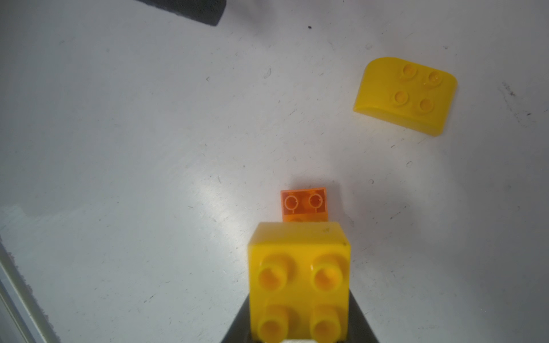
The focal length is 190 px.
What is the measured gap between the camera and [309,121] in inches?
5.75

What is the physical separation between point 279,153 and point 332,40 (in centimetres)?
8.8

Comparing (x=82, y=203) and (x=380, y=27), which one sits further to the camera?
(x=82, y=203)

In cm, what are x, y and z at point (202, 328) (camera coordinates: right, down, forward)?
(-6.7, 11.6, 15.7)

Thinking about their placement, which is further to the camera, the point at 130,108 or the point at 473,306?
the point at 130,108

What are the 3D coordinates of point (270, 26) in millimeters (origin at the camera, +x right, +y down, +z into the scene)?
(-10, -108, 148)

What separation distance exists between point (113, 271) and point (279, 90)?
200 mm

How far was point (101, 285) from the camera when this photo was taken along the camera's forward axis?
0.167 m

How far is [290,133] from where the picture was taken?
14.8 cm

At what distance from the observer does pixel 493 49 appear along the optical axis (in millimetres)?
133

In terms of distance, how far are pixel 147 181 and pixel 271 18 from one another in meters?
0.159

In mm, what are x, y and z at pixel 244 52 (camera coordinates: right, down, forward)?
(-31, -91, 151)

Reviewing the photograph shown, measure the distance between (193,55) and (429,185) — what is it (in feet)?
0.668

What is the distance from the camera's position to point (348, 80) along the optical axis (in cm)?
14.3

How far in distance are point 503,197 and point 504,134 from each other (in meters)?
0.041

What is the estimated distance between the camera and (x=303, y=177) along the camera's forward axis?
0.482ft

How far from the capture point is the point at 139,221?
0.162 metres

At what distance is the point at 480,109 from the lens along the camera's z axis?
5.28 inches

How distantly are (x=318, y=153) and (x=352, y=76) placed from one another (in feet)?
0.191

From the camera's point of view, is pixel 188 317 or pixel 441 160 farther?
pixel 188 317

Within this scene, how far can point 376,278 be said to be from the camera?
0.465 feet
